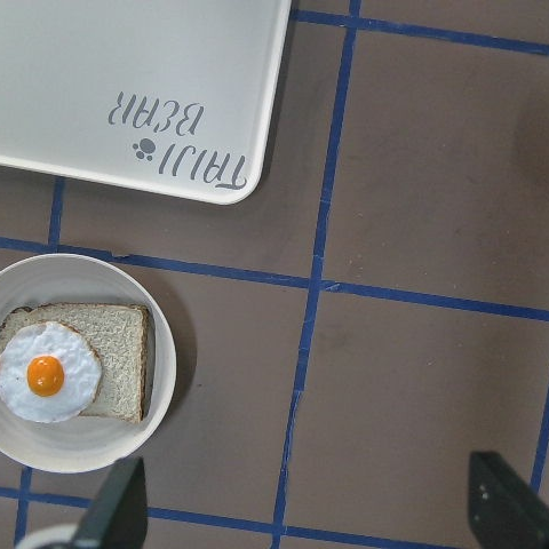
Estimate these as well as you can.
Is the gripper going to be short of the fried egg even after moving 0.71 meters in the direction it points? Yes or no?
no
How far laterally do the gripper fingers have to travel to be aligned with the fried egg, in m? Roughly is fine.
0.20 meters left, more or less.
